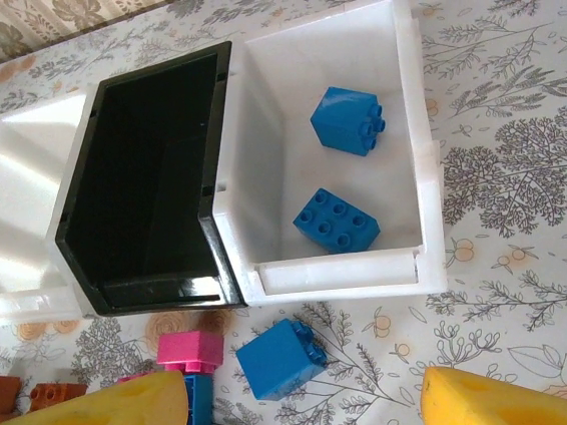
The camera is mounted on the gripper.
Q1. With the blue brick at (281, 360) as the fixed target, is the blue lego at (347, 120) moved down or up in the image?
A. up B. down
A1. B. down

Q2. left or right: which way should the pink brick at (194, 351) move to be centred horizontally in the shot?
A. right B. left
A2. A. right

Q3. Is the pink brick at (194, 351) too wide for gripper fingers that max out at 1 cm?
A. No B. Yes
A3. B. Yes

